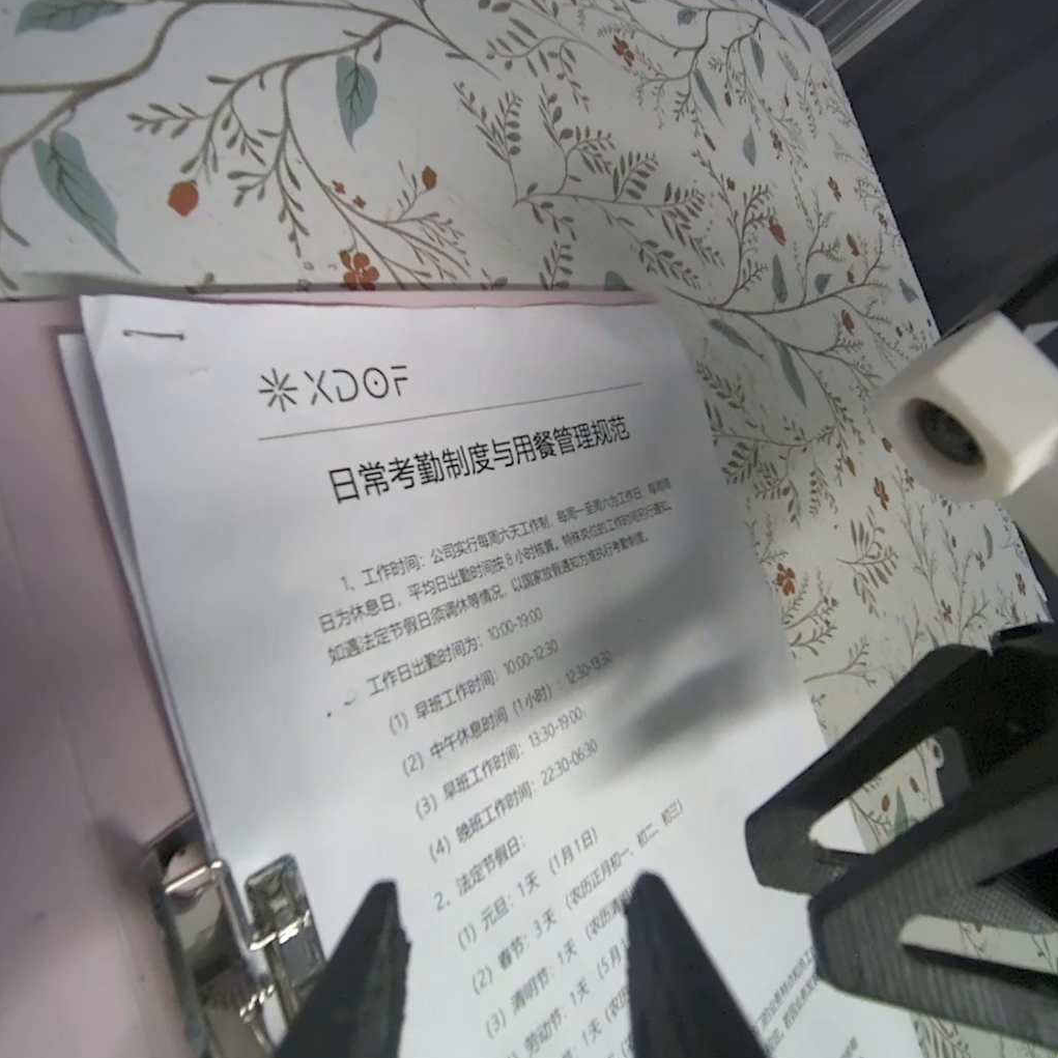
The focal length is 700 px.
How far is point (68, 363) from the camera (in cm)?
14.0
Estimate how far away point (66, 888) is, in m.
0.123
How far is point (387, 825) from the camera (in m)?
0.158
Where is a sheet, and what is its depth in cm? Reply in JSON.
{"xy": [488, 696], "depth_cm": 18.6}
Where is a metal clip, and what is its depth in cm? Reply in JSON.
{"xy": [247, 969], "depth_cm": 13.1}
